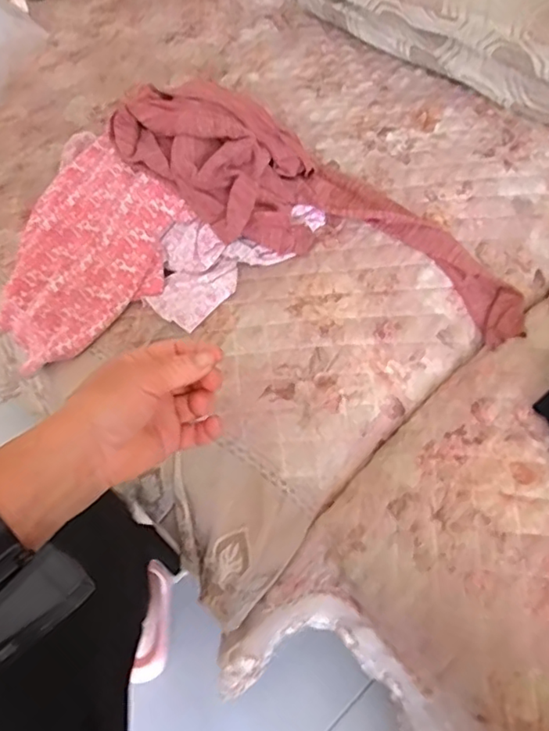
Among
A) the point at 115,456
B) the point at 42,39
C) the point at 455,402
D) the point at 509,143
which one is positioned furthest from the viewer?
the point at 42,39

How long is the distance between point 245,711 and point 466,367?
59.5 centimetres

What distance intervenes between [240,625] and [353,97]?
2.458ft

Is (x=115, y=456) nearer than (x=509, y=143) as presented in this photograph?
Yes

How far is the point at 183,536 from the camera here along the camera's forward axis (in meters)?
0.540

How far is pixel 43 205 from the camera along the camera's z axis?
2.122 ft

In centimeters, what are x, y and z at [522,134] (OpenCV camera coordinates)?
(34.6, -32.3, 80.4)

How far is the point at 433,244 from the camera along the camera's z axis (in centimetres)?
66.8

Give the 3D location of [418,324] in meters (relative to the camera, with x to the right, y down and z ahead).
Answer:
(0.157, -0.045, 0.629)

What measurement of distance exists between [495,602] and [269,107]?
730 millimetres

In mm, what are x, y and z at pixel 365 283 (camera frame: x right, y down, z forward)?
(103, -92, 649)

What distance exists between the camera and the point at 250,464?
548 millimetres

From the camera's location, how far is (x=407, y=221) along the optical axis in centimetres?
68.4

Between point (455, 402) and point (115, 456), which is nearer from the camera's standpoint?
point (115, 456)

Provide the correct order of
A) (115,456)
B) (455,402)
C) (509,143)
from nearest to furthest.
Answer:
(115,456) → (455,402) → (509,143)

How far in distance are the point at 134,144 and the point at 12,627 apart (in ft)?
1.675

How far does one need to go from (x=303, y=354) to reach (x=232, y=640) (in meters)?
0.323

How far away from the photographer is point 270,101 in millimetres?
878

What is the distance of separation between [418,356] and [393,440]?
0.322 feet

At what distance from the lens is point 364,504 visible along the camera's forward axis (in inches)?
21.08

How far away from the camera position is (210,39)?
1.007m

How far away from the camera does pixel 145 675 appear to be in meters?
0.790

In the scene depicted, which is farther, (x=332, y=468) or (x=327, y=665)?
(x=327, y=665)
